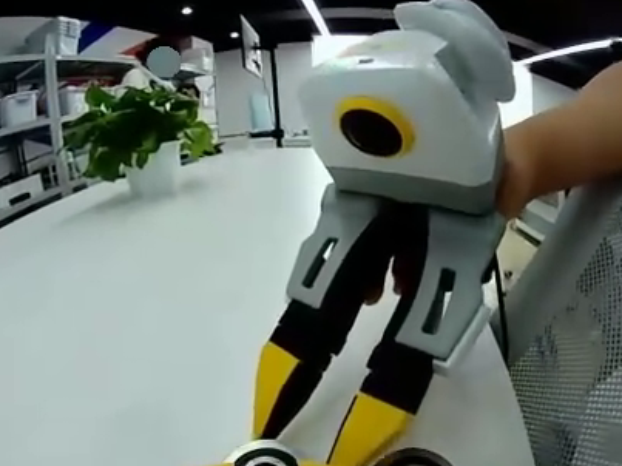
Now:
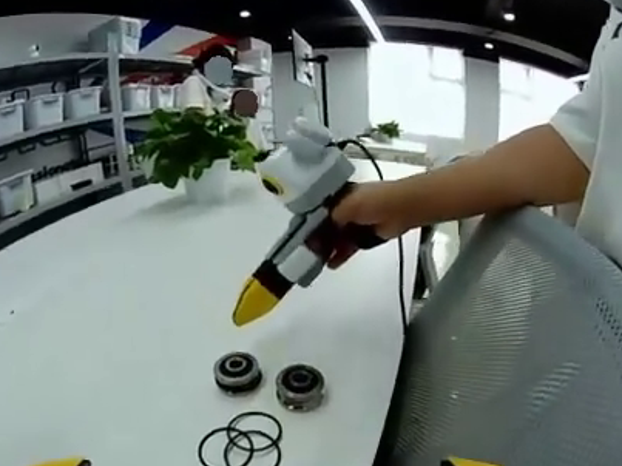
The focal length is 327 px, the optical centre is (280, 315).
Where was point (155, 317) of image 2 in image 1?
[87, 362]
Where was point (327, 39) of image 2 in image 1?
[270, 34]
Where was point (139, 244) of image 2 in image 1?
[70, 251]
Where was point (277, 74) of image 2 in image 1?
[221, 70]
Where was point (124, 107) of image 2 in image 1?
[62, 111]
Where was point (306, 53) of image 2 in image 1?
[254, 41]
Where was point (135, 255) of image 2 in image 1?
[63, 265]
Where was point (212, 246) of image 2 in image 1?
[166, 242]
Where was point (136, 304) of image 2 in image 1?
[59, 341]
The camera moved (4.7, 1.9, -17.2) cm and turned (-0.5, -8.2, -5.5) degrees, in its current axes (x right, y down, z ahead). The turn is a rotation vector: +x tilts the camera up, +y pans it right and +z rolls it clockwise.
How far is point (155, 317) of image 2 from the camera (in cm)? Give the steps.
Same point in image 1: (87, 362)
Lens distortion: too large to triangulate
Depth: about 40.7 cm
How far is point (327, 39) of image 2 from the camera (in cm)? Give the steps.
Same point in image 1: (270, 34)
Lens distortion: too large to triangulate
Depth: about 401.1 cm
